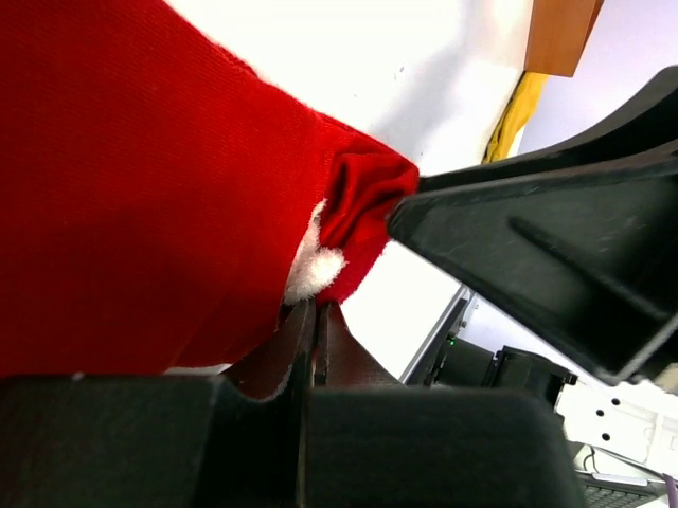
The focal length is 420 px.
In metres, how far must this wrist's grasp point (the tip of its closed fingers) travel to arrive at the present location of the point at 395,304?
0.162

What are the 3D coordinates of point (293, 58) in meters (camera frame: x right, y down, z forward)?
(-0.012, -0.056, 0.116)

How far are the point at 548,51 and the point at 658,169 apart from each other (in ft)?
1.155

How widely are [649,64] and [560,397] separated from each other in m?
0.433

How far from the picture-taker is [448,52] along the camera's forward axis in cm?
22.0

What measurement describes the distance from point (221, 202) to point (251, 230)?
14mm

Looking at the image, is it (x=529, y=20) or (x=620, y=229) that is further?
(x=529, y=20)

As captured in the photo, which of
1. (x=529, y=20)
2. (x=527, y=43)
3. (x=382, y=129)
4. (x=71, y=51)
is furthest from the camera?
(x=527, y=43)

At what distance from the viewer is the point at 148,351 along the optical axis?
100 millimetres

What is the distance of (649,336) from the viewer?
115 millimetres

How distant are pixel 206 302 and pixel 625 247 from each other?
0.388ft

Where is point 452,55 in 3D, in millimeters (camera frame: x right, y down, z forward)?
(64, -111, 226)

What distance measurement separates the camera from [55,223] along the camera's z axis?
0.073 m

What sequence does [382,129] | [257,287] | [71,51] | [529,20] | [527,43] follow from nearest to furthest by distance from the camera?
[71,51] → [257,287] → [382,129] → [529,20] → [527,43]

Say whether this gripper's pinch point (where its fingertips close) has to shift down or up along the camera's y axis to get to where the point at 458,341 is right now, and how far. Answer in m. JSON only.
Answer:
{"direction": "down", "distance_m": 0.088}

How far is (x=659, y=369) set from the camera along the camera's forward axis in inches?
4.77

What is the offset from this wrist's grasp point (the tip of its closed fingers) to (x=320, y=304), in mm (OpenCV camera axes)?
(0, -2, -14)

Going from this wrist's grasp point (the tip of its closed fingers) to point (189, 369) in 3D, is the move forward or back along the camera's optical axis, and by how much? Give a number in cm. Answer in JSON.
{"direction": "back", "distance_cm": 2.7}

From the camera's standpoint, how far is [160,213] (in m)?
0.090

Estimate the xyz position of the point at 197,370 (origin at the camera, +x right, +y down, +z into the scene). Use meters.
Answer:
(-0.042, 0.035, 0.125)

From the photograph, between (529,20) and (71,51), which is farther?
(529,20)

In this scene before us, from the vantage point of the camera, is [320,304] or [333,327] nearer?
[333,327]

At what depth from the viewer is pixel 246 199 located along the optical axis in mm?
109

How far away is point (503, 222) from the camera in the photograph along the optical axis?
119mm

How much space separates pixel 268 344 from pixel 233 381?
23 mm

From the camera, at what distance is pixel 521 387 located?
448 mm
